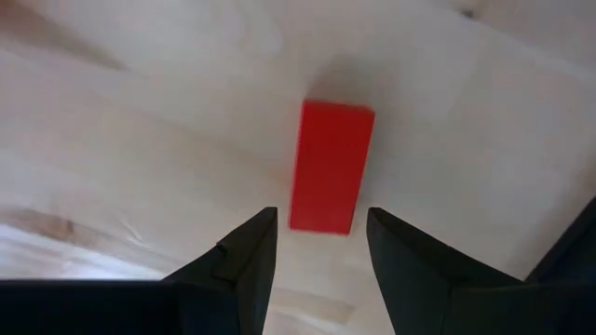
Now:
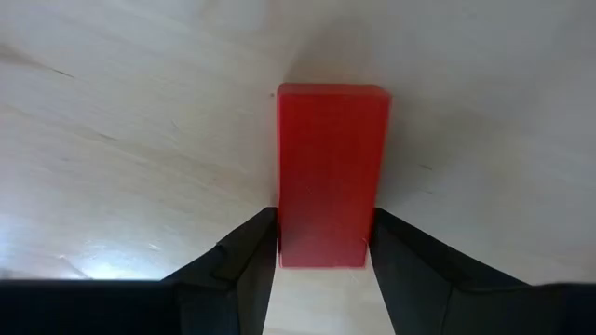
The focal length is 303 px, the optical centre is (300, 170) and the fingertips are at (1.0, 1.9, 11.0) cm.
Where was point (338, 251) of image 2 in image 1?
[332, 221]
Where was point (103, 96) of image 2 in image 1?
[174, 95]
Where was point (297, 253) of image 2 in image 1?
[301, 220]
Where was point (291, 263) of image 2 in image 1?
[296, 227]
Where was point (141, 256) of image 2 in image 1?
[184, 214]
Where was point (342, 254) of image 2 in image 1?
[334, 224]
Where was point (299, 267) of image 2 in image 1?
[301, 230]
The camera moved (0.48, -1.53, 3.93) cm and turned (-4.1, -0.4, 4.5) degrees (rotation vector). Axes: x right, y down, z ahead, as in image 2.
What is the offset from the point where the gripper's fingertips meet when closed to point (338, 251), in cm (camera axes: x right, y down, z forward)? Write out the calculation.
Match in image 1: (332, 221)
Lens distortion: small
Corrected for the turn = (332, 221) rotated by (4.1, 0.4, -4.5) degrees = (337, 196)
Parallax in y = 196 − 251 = -55 px
Pixels from centre = 196 − 170 = 26 px
Depth = (focal length × move down − pixels from centre × move ahead) ÷ parallax = (303 × (-1.53) − 26 × 3.93) ÷ (-55) = (-463.59 − 102.18) ÷ (-55) = -565.77 ÷ (-55) = 10.3 cm
Right of the camera = (x − centre x) × depth ÷ focal length = (338 − 300) × 10.3 ÷ 303 = 1.3 cm
Down from the camera = (y − centre y) × depth ÷ focal length = (251 − 170) × 10.3 ÷ 303 = 2.8 cm
Offset = (right, down, depth) − fingertips = (1.3, 2.8, 10.3) − (1.0, 1.9, 11.0) = (0.3, 0.9, -0.7) cm
Would closing now pinch that exact spot? yes
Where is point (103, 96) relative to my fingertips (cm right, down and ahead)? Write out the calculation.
Match in image 1: (174, 95)
Lens distortion: small
Corrected for the turn = (174, 95) rotated by (4.1, 0.4, -4.5) degrees = (168, 82)
Parallax in x = 168 − 103 = 65 px
Pixels from centre = 168 − 300 = -132 px
Depth = (focal length × move right − pixels from centre × move ahead) ÷ parallax = (303 × 0.48 − (-132) × 3.93) ÷ 65 = (145.44 − (-518.76)) ÷ 65 = 664.2 ÷ 65 = 10.2 cm
Right of the camera = (x − centre x) × depth ÷ focal length = (103 − 300) × 10.2 ÷ 303 = -6.6 cm
Down from the camera = (y − centre y) × depth ÷ focal length = (96 − 170) × 10.2 ÷ 303 = -2.5 cm
Offset = (right, down, depth) − fingertips = (-6.6, -2.5, 10.2) − (1.0, 1.9, 11.0) = (-7.6, -4.4, -0.8) cm
Would closing now pinch that exact spot? no
